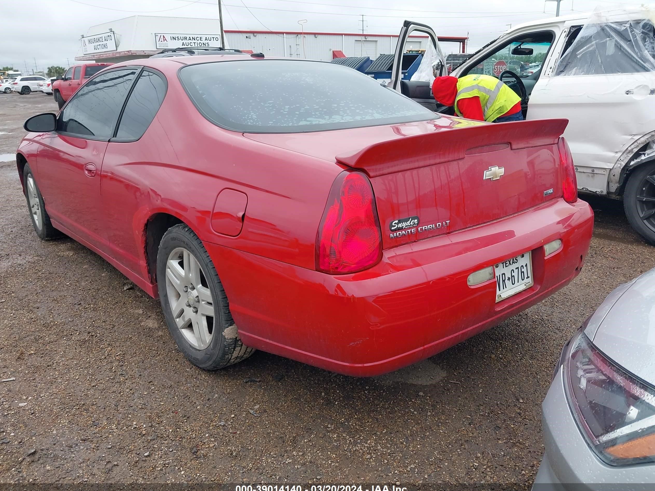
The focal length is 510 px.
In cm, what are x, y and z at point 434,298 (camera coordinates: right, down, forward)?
(39, 19, 189)

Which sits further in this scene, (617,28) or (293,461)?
(617,28)

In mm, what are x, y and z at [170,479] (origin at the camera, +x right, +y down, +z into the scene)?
(-593, 884, 1935)

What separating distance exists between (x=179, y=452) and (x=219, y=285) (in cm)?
70

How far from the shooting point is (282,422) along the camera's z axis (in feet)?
7.30

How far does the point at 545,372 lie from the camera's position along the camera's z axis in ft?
8.45

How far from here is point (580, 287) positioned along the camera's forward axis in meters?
3.54

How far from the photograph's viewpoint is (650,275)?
5.33 feet

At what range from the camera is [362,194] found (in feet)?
6.00

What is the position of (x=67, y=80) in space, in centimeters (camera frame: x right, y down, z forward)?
(-1086, -691, 2141)

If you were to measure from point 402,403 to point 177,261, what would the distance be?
129 cm

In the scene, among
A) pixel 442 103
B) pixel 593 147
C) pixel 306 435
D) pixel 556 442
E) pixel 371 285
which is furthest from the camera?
pixel 442 103

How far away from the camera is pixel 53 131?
12.2ft

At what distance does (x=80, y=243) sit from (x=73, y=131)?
0.85m

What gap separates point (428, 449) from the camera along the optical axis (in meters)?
2.06

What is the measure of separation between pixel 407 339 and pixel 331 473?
0.60 m

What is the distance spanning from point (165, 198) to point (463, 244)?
1.38 meters

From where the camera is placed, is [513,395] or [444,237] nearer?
[444,237]

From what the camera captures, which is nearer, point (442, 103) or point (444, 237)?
point (444, 237)

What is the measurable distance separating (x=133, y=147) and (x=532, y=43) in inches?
183

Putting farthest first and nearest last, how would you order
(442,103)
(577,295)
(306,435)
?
(442,103), (577,295), (306,435)

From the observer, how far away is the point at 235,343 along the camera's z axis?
2.34 m

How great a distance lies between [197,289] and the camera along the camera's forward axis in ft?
8.03
